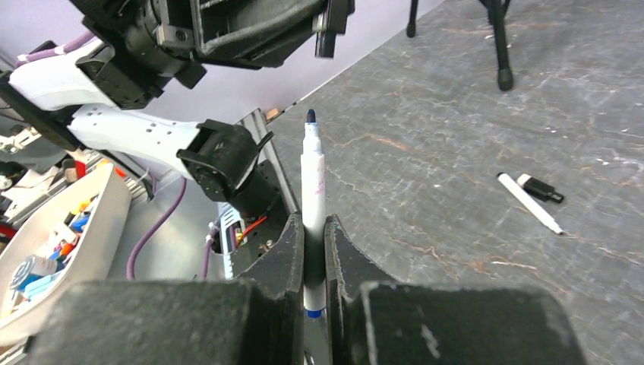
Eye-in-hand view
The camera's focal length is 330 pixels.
(1) What's the distance to point [607, 198] from the camera position? Roughly is fine.
Solution: Point [607, 198] sits about 28 centimetres away.
(2) How do point [184, 233] and point [87, 91] compare, which is closer to the camera?
Solution: It looks like point [87, 91] is nearer.
(3) Is it the case that point [494, 17] lies farther from the camera than point [637, 147]?
Solution: Yes.
(4) How far would I have to move to get from point [61, 223] to point [398, 341] in a straight line? Roughly is fine.
Solution: Somewhere around 95 centimetres.
(5) With point [398, 341] as zero, what's the depth of point [61, 223]? Roughly is fine.
Solution: 73 centimetres, approximately.
